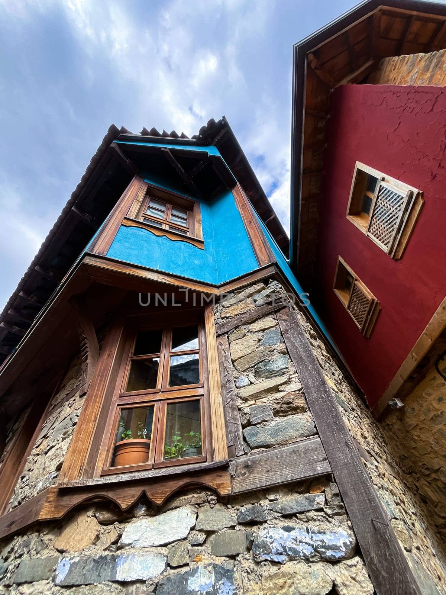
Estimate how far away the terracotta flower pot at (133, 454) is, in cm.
232.2
